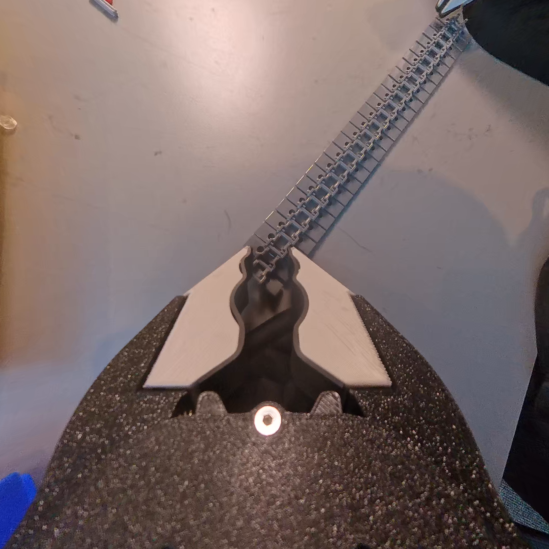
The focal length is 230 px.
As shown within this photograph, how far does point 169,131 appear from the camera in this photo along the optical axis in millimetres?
161

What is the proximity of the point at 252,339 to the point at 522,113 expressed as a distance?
0.312 meters

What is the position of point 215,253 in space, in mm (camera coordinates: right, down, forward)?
(-40, -14, 154)

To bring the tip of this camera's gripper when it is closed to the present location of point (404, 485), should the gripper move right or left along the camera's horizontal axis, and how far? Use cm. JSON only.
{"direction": "right", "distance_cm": 2.4}

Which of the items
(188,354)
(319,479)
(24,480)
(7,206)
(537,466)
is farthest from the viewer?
(537,466)

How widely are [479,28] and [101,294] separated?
1.249 feet

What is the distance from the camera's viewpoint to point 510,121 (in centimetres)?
20.7

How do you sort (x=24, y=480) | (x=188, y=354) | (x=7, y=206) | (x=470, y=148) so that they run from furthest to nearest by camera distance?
(x=470, y=148) > (x=7, y=206) > (x=24, y=480) > (x=188, y=354)

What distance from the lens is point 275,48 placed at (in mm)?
183

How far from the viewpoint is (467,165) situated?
0.194 m

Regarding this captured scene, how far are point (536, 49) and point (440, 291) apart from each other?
239 millimetres

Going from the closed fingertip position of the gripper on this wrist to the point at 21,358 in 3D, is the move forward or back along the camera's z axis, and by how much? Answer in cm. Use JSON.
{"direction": "back", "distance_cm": 2.3}

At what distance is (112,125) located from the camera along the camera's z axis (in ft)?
0.512

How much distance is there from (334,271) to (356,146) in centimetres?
10.2

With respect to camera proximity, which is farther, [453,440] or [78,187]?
[78,187]

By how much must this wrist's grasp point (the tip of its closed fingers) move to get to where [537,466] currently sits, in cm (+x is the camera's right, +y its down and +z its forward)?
(18.4, 14.8, 0.8)

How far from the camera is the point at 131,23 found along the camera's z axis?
0.551 feet

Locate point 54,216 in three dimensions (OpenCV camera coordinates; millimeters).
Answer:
(-136, -36, 143)

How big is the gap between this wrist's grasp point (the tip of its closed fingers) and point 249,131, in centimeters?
9.5

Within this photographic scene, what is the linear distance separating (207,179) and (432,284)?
182 millimetres

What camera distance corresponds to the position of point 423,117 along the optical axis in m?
0.194

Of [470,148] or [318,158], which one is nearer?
[318,158]

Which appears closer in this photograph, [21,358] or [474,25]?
[21,358]

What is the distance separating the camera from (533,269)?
0.188 meters

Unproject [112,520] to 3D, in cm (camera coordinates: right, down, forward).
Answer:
(-2.7, 4.1, 3.9)

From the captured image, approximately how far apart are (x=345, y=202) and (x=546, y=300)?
178mm

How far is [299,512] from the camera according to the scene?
0.040m
